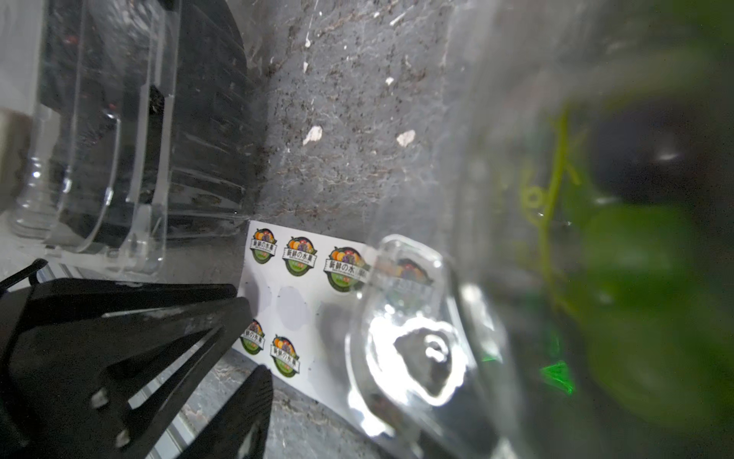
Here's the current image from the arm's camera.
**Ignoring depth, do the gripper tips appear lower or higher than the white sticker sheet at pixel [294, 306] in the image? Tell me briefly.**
The gripper tips are lower in the image.

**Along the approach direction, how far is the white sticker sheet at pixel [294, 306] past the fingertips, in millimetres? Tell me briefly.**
Still 40 mm.

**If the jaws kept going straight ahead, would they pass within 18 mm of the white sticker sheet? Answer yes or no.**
No.

